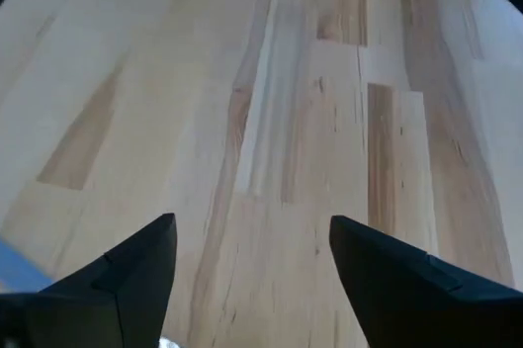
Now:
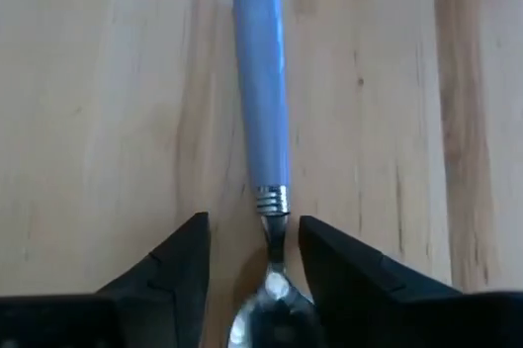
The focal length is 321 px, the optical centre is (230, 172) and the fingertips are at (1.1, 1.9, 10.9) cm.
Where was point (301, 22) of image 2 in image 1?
[285, 208]
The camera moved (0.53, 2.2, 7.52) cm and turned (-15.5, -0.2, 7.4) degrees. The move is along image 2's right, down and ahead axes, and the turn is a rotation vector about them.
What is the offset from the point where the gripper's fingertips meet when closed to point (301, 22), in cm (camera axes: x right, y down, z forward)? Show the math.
In image 1: (285, 208)
Lens distortion: small
Without the rotation = (285, 208) rotated by (15.5, 0.2, -7.4) degrees = (285, 113)
Parallax in y = 113 - 22 = 91 px
Pixels from centre = 113 - 172 = -59 px
Depth = (focal length × move down - pixels from centre × move ahead) / parallax = (321 × 2.2 - (-59) × 7.52) / 91 = (706.2 - (-443.68)) / 91 = 1149.88 / 91 = 12.6 cm
Right of the camera = (x - centre x) × depth / focal length = (301 - 230) × 12.6 / 321 = 2.8 cm
Down from the camera = (y - centre y) × depth / focal length = (22 - 172) × 12.6 / 321 = -5.9 cm
Offset = (right, down, depth) - fingertips = (2.8, -5.9, 12.6) - (1.1, 1.9, 10.9) = (1.7, -7.8, 1.7) cm
Would the fingertips close on that exact spot? no
